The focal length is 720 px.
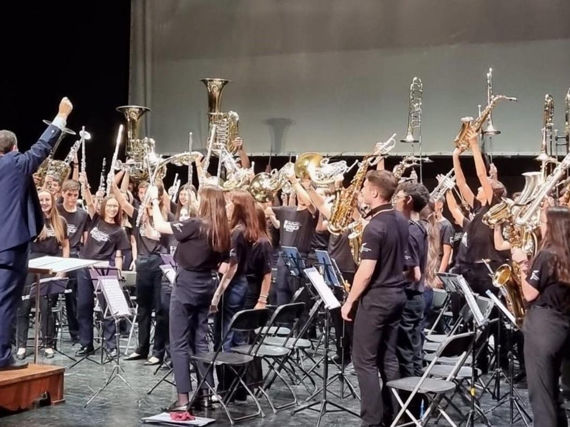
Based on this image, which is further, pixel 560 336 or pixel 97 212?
pixel 97 212

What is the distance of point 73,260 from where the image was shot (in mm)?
6031

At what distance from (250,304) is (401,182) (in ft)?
5.73

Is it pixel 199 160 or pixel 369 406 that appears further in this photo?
pixel 199 160

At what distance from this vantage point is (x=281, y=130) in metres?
12.4

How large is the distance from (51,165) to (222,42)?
4.38 meters

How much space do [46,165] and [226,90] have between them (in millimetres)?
4070

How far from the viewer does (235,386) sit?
5963 mm

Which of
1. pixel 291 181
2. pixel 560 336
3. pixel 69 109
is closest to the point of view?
pixel 560 336

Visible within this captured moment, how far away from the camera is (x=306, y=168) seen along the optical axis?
7226 millimetres

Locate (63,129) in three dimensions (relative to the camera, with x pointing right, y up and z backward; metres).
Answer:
(-1.74, 0.66, -5.68)

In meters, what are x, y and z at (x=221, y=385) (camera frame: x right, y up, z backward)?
(-0.55, -1.49, -6.22)

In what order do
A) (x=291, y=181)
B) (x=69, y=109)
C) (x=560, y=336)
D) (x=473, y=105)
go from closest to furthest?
(x=560, y=336)
(x=69, y=109)
(x=291, y=181)
(x=473, y=105)

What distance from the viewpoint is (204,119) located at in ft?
42.6

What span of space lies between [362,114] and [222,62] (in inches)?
111

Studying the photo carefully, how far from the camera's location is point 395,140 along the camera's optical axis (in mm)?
11532

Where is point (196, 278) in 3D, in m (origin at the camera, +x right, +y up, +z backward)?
(-0.69, -0.51, -5.64)

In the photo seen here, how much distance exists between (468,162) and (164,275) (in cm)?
571

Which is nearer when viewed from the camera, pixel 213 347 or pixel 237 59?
pixel 213 347

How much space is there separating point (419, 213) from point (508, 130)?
5.61 metres

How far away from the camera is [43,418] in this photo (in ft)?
18.3

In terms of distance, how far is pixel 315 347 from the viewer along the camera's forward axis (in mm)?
8381

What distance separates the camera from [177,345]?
5.64 metres
